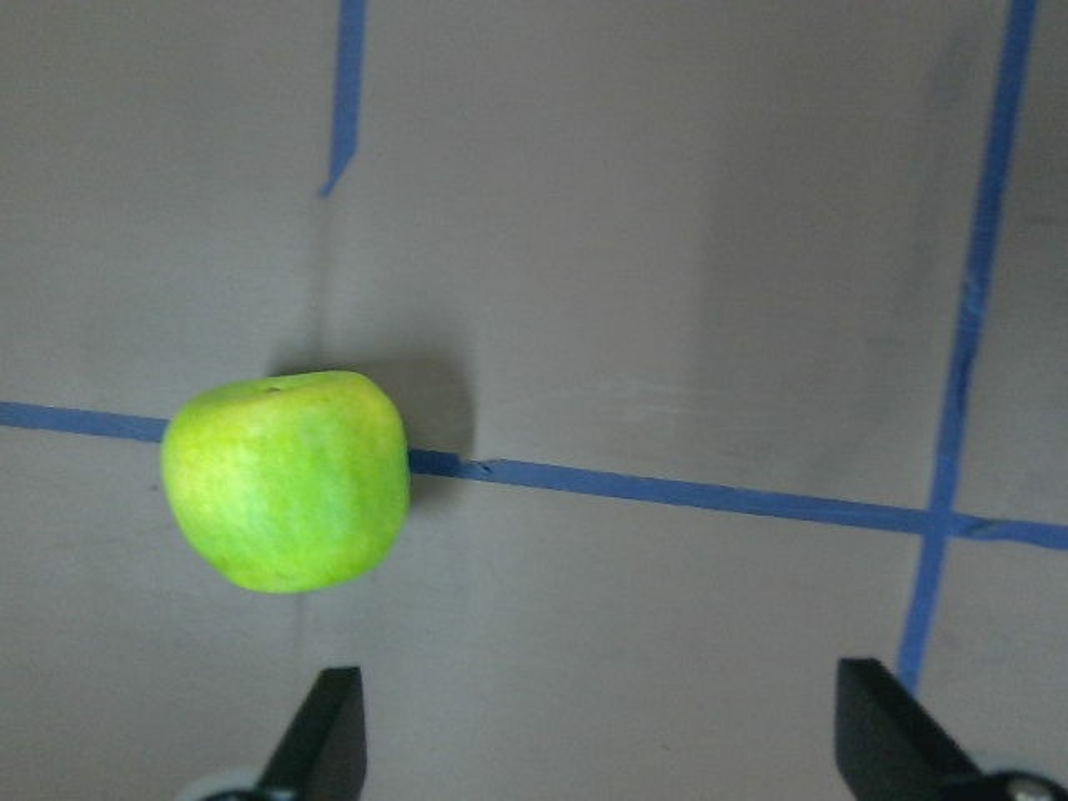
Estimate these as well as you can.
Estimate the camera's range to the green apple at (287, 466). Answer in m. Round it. roughly 0.25m
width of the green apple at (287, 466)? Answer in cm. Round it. roughly 8cm
